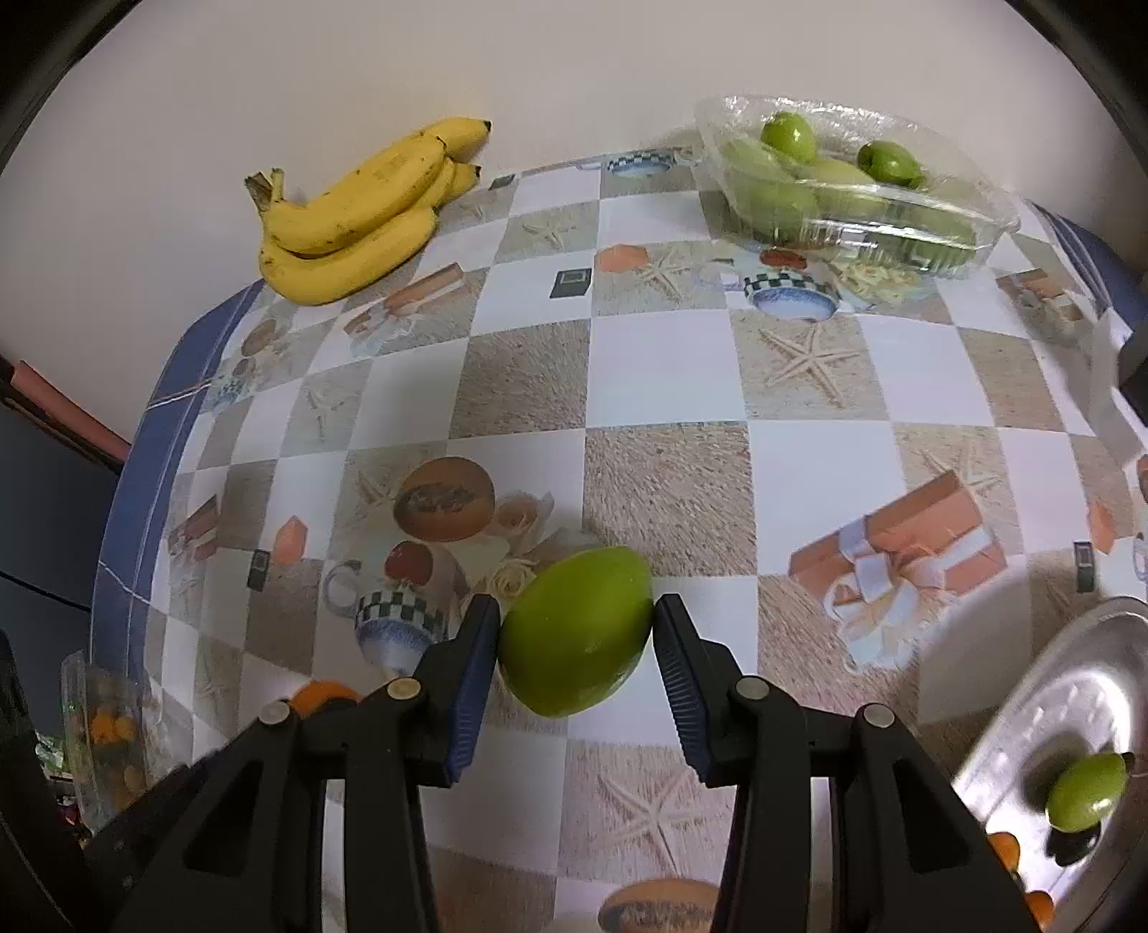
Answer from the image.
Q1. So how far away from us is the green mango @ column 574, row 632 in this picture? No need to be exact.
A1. 11 centimeters.

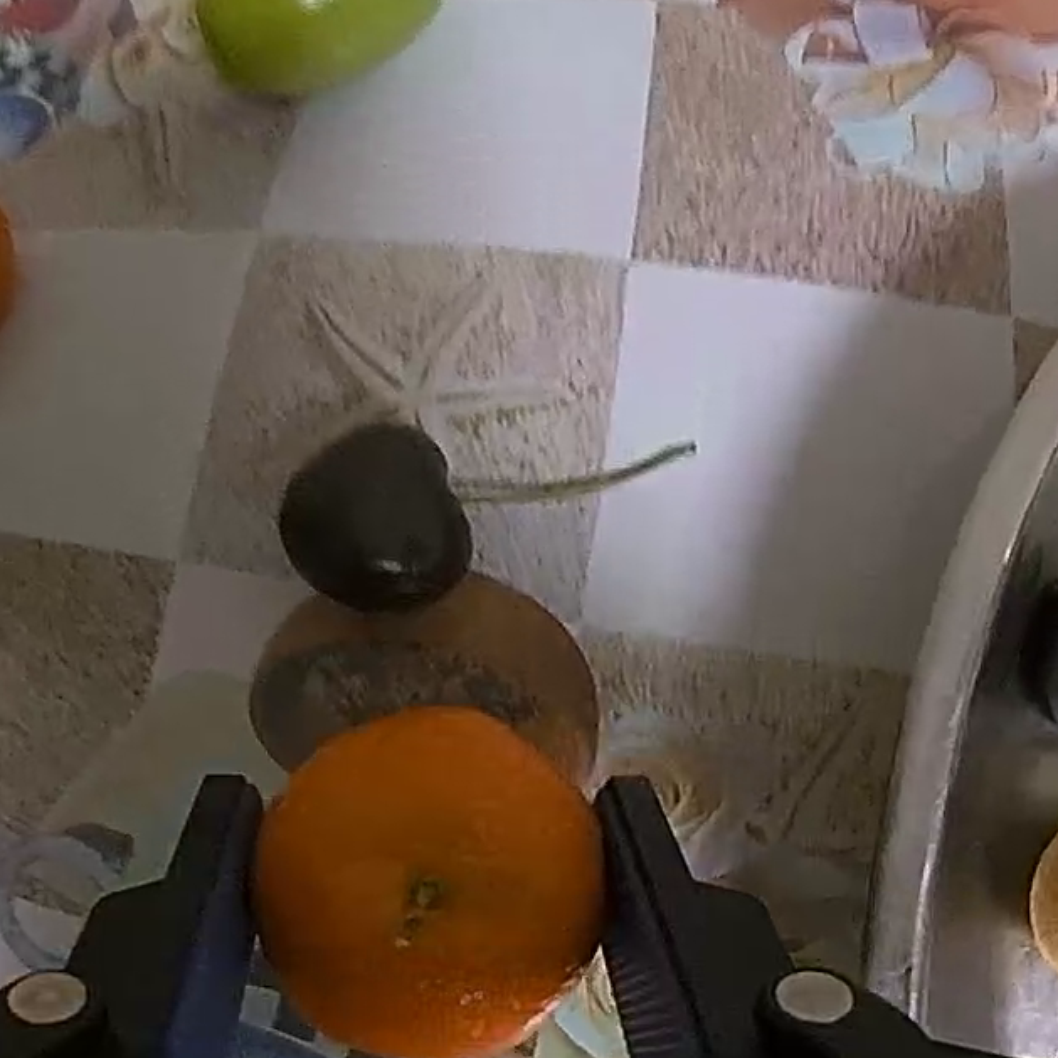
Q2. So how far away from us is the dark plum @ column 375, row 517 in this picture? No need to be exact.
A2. 14 centimeters.

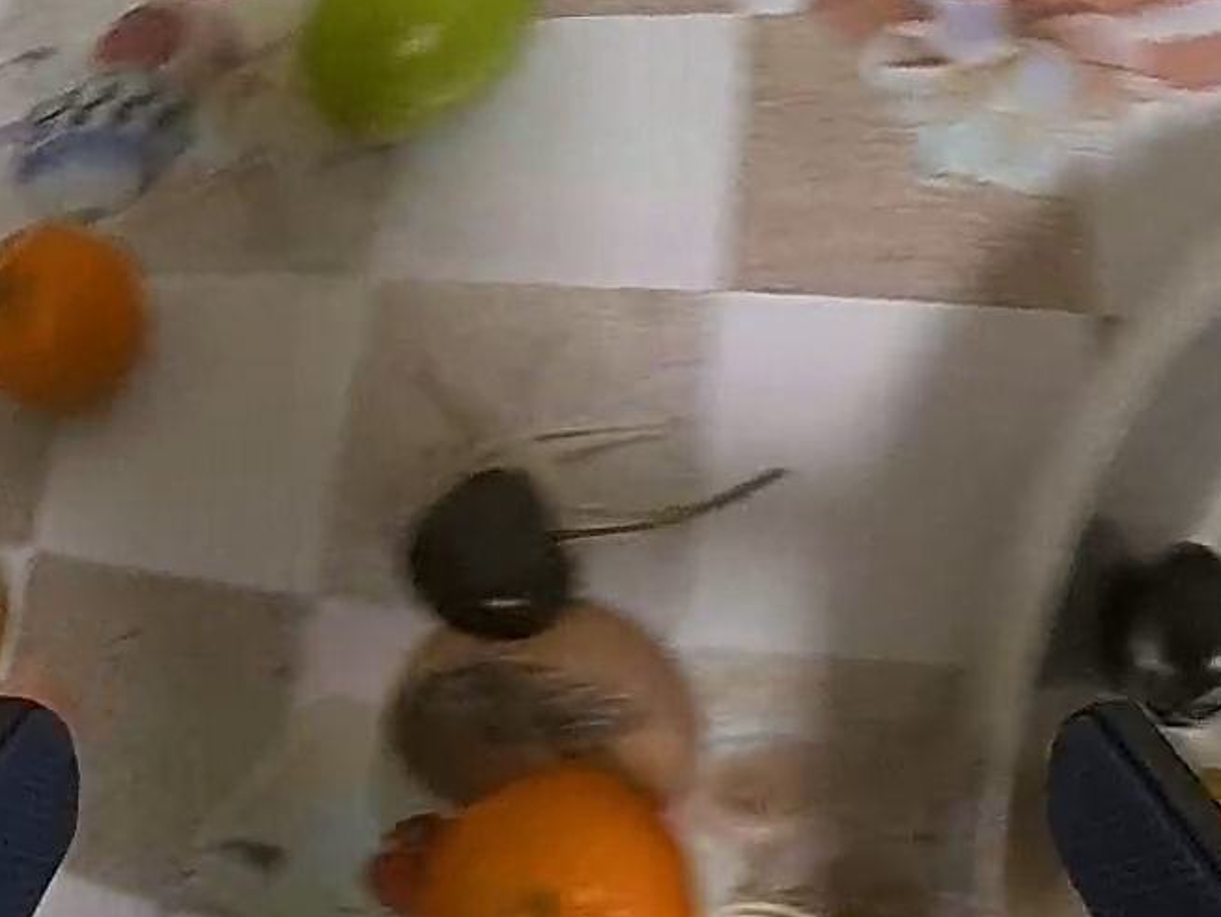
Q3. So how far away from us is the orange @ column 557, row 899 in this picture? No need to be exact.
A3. 14 centimeters.

